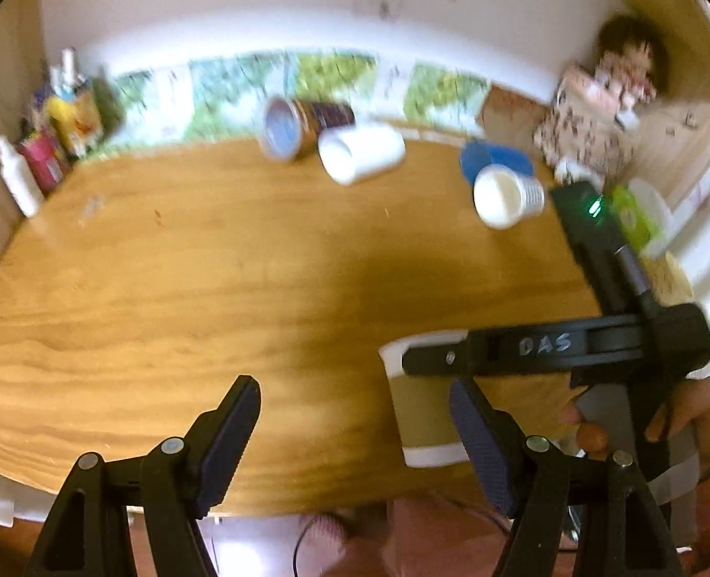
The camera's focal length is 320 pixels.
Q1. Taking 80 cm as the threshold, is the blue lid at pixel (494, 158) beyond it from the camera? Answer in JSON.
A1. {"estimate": false}

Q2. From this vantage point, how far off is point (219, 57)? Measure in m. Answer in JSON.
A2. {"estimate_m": 0.351}

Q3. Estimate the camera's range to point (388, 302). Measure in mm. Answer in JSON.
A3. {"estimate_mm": 275}

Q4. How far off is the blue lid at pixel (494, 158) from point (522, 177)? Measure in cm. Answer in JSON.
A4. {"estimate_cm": 4.5}

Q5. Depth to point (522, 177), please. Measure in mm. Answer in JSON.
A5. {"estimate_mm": 333}

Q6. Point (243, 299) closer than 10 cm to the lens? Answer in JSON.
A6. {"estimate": false}

